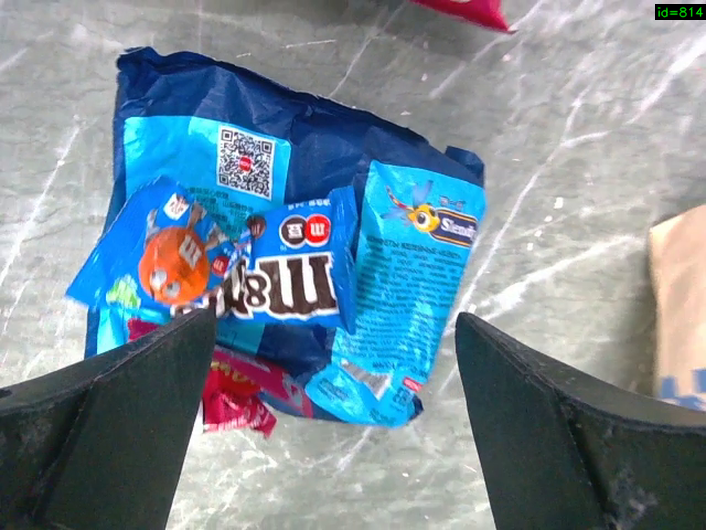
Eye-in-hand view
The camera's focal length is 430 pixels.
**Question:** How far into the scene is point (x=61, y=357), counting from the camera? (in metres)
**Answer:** 0.253 meters

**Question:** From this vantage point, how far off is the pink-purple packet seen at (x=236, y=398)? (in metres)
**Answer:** 0.193 meters

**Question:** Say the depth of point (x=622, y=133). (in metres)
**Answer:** 0.251 meters

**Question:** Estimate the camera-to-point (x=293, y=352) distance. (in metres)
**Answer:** 0.215 meters

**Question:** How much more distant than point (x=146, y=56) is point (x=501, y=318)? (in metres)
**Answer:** 0.106 meters

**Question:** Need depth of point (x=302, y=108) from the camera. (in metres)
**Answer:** 0.190 meters

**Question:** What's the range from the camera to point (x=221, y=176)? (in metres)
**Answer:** 0.197 meters

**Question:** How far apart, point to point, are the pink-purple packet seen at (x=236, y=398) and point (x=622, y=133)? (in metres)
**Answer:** 0.258 meters

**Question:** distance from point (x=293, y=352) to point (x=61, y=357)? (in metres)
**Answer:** 0.148 meters

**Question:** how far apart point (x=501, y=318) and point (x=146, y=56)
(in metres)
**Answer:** 0.238 meters

